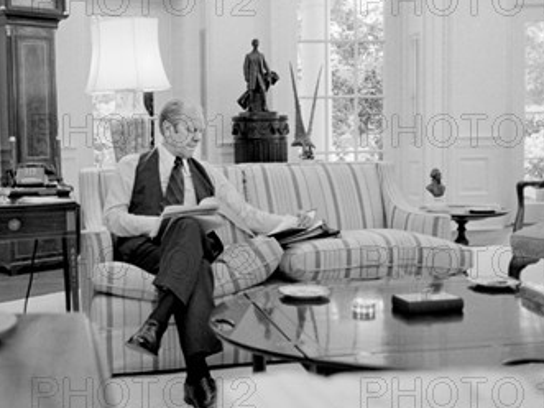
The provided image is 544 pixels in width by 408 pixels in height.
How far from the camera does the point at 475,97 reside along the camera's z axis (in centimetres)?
735

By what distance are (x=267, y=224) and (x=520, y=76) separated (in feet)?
15.3

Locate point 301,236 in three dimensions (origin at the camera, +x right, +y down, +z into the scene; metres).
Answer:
(0.13, 0.14, 3.63)

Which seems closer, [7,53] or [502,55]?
[7,53]

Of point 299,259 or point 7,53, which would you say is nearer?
point 299,259

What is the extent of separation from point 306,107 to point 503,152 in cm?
179

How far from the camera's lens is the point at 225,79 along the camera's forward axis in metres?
6.48

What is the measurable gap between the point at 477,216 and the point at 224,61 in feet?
8.19

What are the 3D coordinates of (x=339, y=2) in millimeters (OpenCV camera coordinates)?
(593, -1779, 7392)

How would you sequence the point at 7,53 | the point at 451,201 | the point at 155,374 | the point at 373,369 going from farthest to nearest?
the point at 451,201
the point at 7,53
the point at 155,374
the point at 373,369

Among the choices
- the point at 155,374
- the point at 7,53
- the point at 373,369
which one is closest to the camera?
the point at 373,369

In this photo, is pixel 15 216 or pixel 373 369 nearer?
pixel 373 369

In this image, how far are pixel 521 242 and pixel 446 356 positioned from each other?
2.16 metres

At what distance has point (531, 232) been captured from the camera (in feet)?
13.9

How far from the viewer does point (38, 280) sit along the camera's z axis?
5094mm

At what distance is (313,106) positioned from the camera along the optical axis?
693 cm

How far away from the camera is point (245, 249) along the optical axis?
355 centimetres

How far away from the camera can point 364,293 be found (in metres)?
2.92

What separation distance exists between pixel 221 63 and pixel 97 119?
41.5 inches

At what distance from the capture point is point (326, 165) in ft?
14.5

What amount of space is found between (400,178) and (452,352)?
5452 mm

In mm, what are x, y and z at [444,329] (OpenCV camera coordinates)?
(485, 354, 2432)

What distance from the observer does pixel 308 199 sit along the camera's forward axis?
13.9ft
